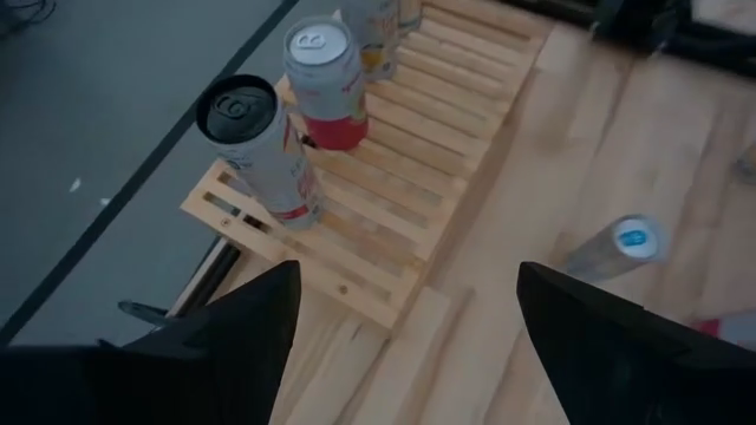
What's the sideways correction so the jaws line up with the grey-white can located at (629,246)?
Roughly 9.6 inches to the right.
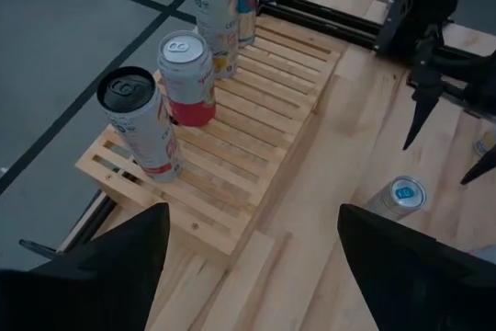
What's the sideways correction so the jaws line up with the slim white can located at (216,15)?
Roughly 1.2 inches to the left.
